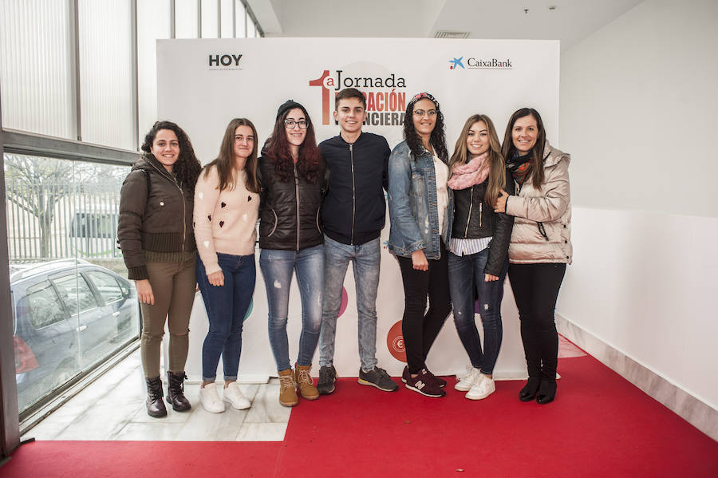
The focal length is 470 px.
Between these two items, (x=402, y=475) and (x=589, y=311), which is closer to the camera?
(x=402, y=475)

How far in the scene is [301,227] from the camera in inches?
95.8

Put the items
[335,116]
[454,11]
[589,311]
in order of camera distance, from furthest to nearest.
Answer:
[454,11] → [589,311] → [335,116]

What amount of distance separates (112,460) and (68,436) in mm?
401

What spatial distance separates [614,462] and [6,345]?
106 inches

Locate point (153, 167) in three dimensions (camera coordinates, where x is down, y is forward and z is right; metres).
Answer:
(-0.35, 2.29, -1.00)

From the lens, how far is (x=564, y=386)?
284cm

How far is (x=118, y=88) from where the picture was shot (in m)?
3.19

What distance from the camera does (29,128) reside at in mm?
2273

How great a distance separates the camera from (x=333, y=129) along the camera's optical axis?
2863 millimetres

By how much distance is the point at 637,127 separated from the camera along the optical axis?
5430 millimetres

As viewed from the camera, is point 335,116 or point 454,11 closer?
point 335,116

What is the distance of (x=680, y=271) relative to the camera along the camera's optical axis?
255 cm

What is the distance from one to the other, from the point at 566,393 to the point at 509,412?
19.3 inches

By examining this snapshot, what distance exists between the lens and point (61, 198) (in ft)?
9.18

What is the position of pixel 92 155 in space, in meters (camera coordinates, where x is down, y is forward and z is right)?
(-0.51, 2.84, -1.61)

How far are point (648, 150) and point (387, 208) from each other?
3811 mm

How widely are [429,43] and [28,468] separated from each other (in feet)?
9.64

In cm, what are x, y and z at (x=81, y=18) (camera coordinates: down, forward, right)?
(-127, 271, -160)

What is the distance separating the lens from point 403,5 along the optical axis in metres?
8.10

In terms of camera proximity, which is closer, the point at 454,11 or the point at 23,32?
the point at 23,32

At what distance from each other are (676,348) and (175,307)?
268cm

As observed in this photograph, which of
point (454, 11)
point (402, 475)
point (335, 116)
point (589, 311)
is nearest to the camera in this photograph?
point (402, 475)
